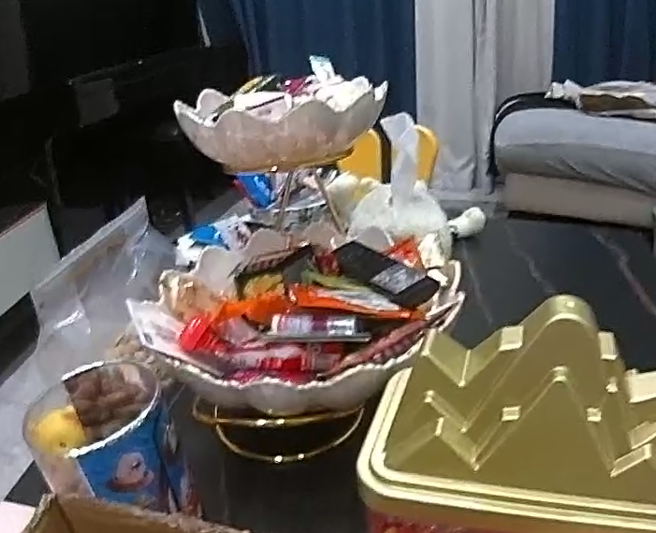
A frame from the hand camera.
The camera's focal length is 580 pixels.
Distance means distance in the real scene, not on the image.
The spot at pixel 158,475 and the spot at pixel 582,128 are 66.8 inches apart.
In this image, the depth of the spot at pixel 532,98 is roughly 81.2 inches.
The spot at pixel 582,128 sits 65.2 inches from the camera.
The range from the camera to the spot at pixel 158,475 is 12.9 inches.
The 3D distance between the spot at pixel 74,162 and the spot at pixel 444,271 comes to 60.4 inches.
